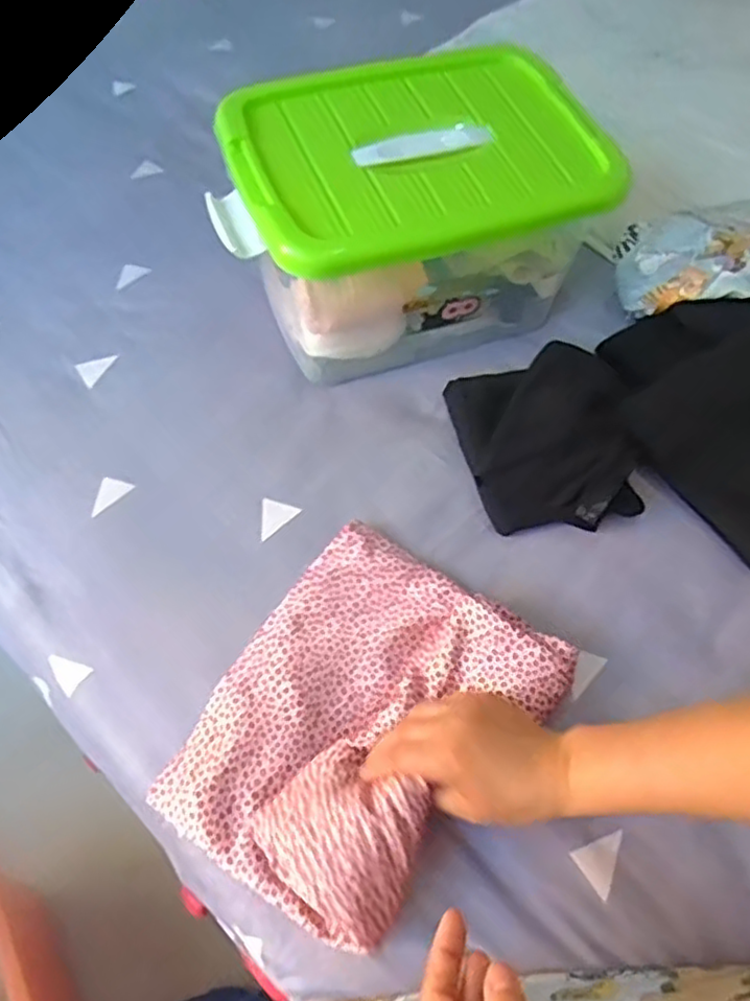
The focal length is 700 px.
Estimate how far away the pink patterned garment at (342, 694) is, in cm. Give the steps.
Opposite edges: (475, 593), (250, 890)
Actual span: about 27.4 cm
Span in the image = sqrt((475 - 250)^2 + (890 - 593)^2) = 373 px
Depth = focal length * actual span / span in the image = 700 * 27.4 / 373 = 51.4 cm
